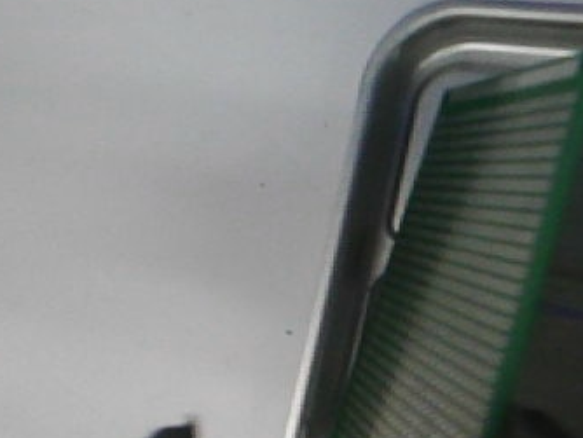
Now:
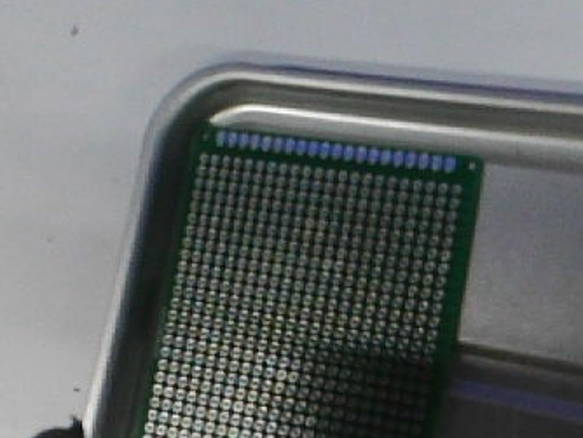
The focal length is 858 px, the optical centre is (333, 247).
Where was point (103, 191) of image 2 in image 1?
[314, 135]
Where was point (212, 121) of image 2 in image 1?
[430, 61]
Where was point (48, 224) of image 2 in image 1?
[259, 168]
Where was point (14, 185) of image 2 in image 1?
[226, 130]
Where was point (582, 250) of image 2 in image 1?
out of view
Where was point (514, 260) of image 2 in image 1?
out of view
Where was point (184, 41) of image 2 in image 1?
out of view
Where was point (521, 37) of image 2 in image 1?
out of view
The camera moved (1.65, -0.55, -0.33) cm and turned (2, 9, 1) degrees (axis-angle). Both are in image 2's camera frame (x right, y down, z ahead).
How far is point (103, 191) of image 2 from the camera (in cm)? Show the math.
Same point in image 1: (314, 135)
Lens distortion: small
Without the rotation = (314, 135) rotated by (-2, -9, -1) degrees = (176, 165)
Disparity in x = 176 - 103 = 73 px
Pixels from centre = 176 - 333 = -157 px
Depth = (focal length * move right - pixels from centre * move ahead) / disparity = (858 * 1.65 - (-157) * (-0.33)) / 73 = (1415.7 - 51.81) / 73 = 1363.89 / 73 = 18.7 cm
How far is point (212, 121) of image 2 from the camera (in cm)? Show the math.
Same point in image 1: (430, 61)
Lens distortion: small
Without the rotation = (430, 61) rotated by (-2, -9, -1) degrees = (292, 93)
Disparity in x = 292 - 212 = 80 px
Pixels from centre = 292 - 333 = -41 px
Depth = (focal length * move right - pixels from centre * move ahead) / disparity = (858 * 1.65 - (-41) * (-0.33)) / 80 = (1415.7 - 13.53) / 80 = 1402.17 / 80 = 17.5 cm
